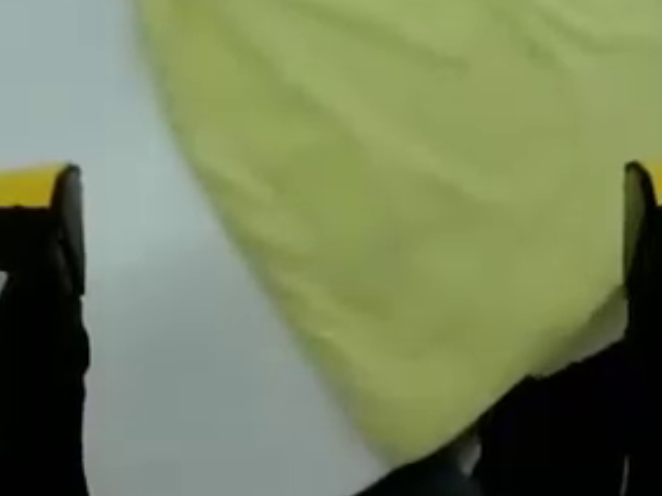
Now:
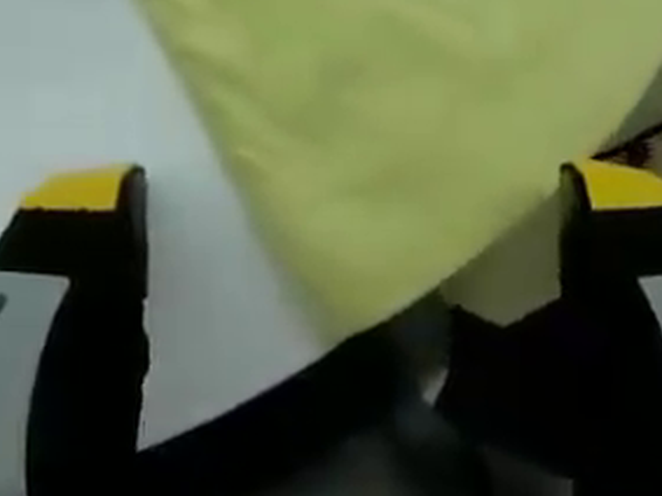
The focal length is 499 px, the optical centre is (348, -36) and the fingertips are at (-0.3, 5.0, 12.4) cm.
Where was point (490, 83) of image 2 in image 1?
[522, 230]
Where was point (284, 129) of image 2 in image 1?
[342, 304]
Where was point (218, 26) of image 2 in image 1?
[279, 213]
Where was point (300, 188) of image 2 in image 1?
[357, 350]
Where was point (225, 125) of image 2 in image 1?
[296, 308]
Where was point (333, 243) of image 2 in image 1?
[387, 394]
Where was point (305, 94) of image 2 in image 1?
[356, 267]
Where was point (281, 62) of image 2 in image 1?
[333, 236]
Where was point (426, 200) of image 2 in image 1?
[467, 346]
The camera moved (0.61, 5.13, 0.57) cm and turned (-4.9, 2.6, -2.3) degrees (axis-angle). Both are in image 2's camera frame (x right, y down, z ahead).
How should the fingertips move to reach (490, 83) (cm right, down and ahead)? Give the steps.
In image 1: (522, 230)
Lens distortion: too large to triangulate
Depth by eye ≈ 17.7 cm
Right of the camera ≈ 5.3 cm
Down from the camera ≈ 4.4 cm
Offset = (right, down, depth) - fingertips = (5.3, 4.4, 17.7) - (-0.3, 5.0, 12.4) = (5.6, -0.6, 5.3) cm
Between the fingers? no
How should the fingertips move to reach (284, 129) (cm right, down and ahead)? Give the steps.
In image 1: (342, 304)
Lens distortion: too large to triangulate
Depth by eye ≈ 14.3 cm
Right of the camera ≈ -1.9 cm
Down from the camera ≈ 5.0 cm
Offset = (right, down, depth) - fingertips = (-1.9, 5.0, 14.3) - (-0.3, 5.0, 12.4) = (-1.6, 0.0, 1.9) cm
Between the fingers? no
